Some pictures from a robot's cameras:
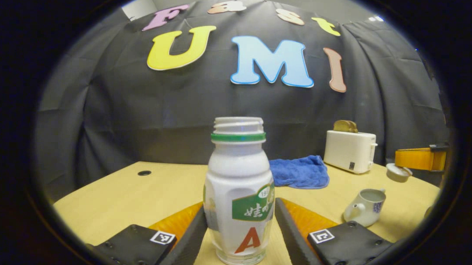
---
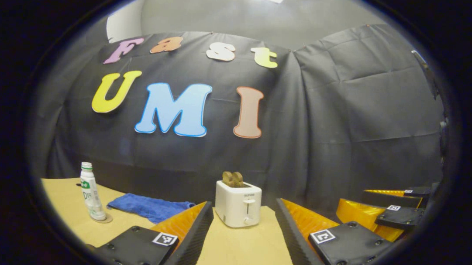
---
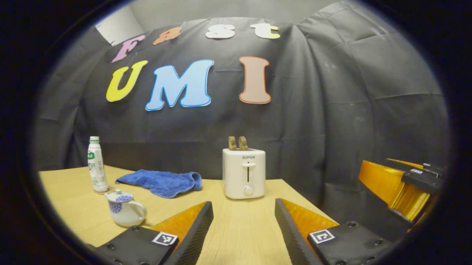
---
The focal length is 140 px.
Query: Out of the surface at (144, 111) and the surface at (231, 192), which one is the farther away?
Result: The surface at (144, 111).
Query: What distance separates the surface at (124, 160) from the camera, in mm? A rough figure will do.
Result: 603mm.
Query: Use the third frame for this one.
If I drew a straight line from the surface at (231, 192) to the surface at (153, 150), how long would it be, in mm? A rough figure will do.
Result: 479mm.
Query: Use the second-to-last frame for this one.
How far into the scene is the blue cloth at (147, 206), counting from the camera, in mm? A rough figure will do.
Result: 390mm.
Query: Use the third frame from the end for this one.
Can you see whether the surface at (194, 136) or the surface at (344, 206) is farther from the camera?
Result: The surface at (194, 136).
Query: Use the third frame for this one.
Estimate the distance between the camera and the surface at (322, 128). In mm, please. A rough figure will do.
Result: 539mm.
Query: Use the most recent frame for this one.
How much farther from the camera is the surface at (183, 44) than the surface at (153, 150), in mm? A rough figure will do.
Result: 99mm.
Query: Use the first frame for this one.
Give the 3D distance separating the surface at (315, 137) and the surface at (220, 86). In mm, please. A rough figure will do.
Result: 495mm.
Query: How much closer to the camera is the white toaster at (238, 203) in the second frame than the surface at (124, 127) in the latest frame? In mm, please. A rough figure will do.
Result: 217mm.
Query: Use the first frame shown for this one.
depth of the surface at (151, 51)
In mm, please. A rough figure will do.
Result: 484mm.
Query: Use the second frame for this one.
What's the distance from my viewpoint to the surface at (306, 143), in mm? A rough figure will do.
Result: 672mm.
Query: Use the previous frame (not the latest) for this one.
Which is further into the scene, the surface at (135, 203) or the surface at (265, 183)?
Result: The surface at (265, 183).
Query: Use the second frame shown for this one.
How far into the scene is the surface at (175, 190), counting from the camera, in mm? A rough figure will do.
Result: 556mm.
